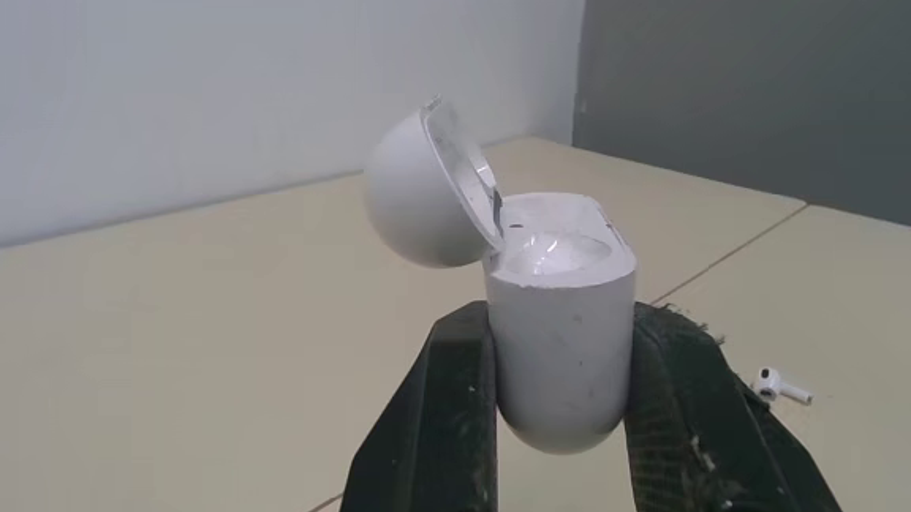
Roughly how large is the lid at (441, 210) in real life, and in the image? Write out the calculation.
Physical size ≈ 1.9 cm
Opposite edges: (390, 130), (474, 261)
Size in pixels = √((474 − 390)² + (261 − 130)²) = 156 px
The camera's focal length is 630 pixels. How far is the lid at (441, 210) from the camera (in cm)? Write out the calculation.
Depth = focal length × physical size ÷ size in pixels = 630 × 1.9 ÷ 156 = 7.7 cm
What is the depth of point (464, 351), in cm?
7.6
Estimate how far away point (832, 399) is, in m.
0.331
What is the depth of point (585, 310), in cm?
7.5
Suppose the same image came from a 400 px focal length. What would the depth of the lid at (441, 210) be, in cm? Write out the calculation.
Depth = focal length × physical size ÷ size in pixels = 400 × 1.9 ÷ 156 = 4.9 cm
